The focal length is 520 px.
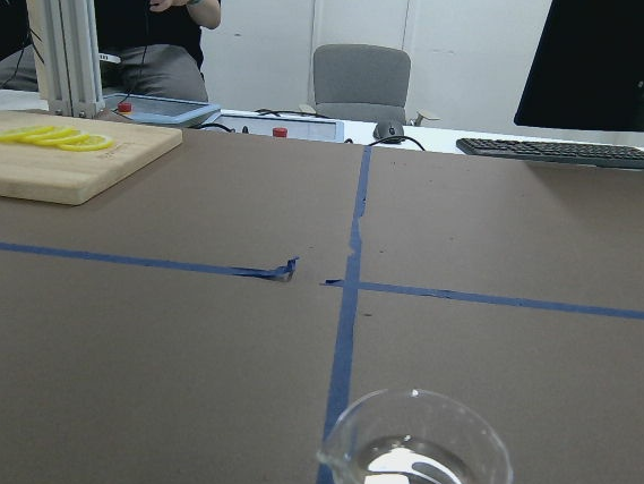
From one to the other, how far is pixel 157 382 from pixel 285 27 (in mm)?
2470

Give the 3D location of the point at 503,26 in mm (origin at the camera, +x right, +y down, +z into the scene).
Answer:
(829, -985, 2405)

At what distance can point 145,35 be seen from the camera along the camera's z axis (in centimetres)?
164.9

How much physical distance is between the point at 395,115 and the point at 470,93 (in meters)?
0.440

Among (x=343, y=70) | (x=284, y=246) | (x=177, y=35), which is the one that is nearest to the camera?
(x=284, y=246)

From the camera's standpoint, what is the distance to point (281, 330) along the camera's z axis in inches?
11.95

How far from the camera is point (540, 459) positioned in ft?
0.746

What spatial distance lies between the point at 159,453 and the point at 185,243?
0.209 m

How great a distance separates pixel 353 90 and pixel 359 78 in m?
0.054

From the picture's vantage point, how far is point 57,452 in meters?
0.212

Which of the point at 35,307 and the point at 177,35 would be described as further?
the point at 177,35

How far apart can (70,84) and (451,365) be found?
636 millimetres

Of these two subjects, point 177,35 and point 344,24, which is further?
point 344,24

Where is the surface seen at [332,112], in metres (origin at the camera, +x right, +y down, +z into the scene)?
(0.045, -0.573, 2.334)

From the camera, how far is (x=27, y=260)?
1.175ft

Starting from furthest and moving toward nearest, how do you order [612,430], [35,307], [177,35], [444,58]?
[444,58], [177,35], [35,307], [612,430]

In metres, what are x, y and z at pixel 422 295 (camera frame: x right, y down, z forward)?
(0.068, 0.036, 0.354)

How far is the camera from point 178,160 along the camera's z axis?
0.595 metres

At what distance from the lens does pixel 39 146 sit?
54.2cm

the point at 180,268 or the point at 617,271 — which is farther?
the point at 617,271

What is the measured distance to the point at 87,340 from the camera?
0.283 m

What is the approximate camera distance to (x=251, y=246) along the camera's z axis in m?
0.405

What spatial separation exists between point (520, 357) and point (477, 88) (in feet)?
8.042
